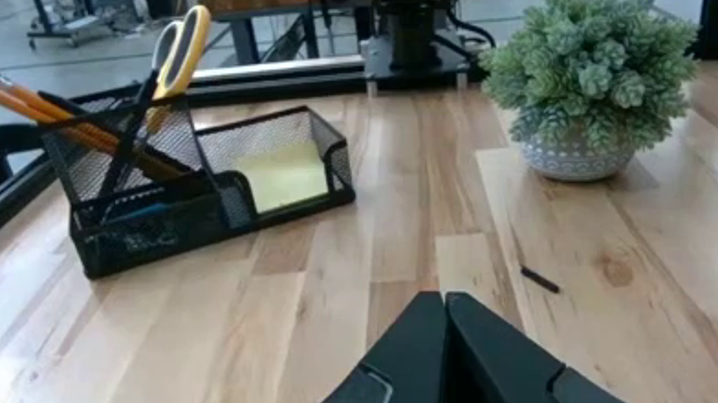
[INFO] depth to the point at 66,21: 5.369 m
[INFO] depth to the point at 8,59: 4.955 m
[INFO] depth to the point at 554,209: 0.427 m
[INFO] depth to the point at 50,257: 0.464 m
